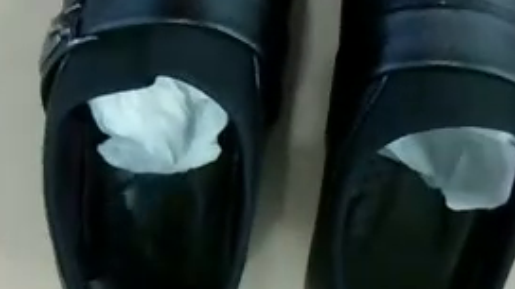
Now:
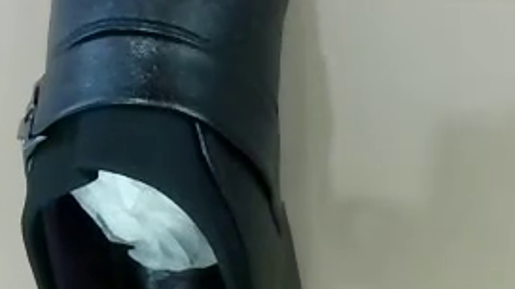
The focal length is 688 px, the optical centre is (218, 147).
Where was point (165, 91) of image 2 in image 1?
moved
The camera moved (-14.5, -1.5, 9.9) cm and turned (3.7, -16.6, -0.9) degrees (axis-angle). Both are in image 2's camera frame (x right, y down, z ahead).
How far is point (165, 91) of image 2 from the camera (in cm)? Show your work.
Same point in image 1: it moved, so can't triangulate
Depth ≈ 17.8 cm
